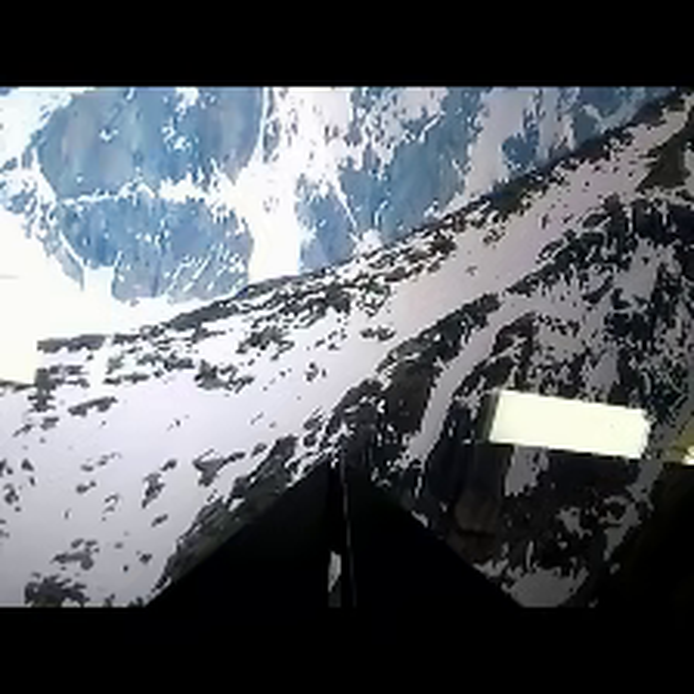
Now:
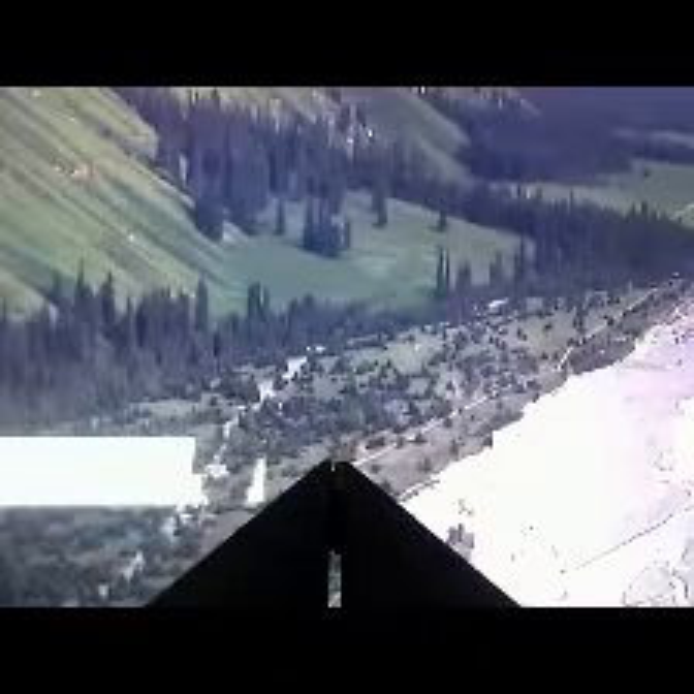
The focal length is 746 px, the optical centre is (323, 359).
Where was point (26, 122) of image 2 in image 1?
out of view
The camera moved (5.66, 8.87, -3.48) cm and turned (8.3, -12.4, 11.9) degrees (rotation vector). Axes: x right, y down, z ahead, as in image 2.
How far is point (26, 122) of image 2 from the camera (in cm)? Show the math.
Same point in image 1: out of view, so can't triangulate
Depth ≈ 41.4 cm
